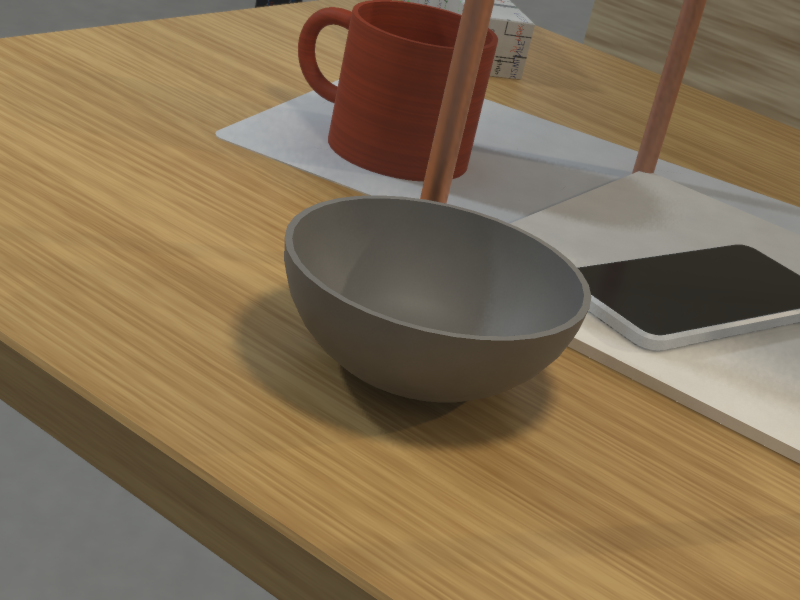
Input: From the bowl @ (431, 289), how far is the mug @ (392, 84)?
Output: Roughly 16.7 cm
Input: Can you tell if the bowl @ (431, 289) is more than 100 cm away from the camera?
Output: No
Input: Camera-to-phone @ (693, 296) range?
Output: Roughly 66.0 cm
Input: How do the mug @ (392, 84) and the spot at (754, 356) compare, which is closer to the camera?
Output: The spot at (754, 356)
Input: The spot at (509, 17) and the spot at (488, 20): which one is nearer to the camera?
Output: The spot at (488, 20)
